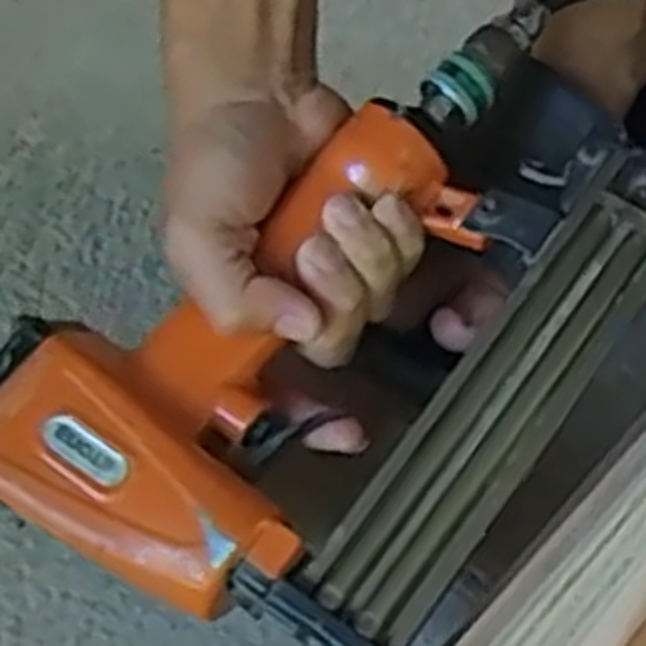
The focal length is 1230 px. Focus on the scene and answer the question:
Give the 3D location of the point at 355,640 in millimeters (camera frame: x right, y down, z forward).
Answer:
(10, 99, 389)

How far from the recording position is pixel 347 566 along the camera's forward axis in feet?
1.312

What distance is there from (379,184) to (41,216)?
20.0 cm

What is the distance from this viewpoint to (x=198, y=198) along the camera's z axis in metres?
0.416

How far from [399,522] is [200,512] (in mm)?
64

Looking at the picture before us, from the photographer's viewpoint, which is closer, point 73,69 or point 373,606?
point 373,606

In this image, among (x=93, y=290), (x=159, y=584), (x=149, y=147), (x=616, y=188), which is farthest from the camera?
(x=149, y=147)

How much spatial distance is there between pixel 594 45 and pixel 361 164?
0.462 feet

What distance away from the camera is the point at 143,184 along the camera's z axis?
1.959ft

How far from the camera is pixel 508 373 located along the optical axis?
0.417m

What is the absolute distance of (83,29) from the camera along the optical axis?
67.3 cm

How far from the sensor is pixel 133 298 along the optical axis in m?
0.550

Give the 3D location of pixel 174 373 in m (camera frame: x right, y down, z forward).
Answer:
(-0.051, 0.017, 0.429)

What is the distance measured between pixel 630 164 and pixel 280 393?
0.151 meters

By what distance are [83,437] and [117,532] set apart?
3.3cm

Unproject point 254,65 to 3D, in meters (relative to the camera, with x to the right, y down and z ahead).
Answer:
(-0.025, -0.094, 0.449)

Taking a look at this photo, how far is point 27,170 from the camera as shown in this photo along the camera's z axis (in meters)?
0.597

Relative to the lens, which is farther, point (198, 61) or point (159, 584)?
point (198, 61)

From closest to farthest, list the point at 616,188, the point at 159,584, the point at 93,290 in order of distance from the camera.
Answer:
the point at 159,584 < the point at 616,188 < the point at 93,290

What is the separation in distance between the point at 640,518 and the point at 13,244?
0.314 meters

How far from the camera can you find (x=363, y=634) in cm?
39.0

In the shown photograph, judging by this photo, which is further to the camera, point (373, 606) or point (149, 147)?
point (149, 147)

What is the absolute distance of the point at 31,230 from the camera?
0.572m
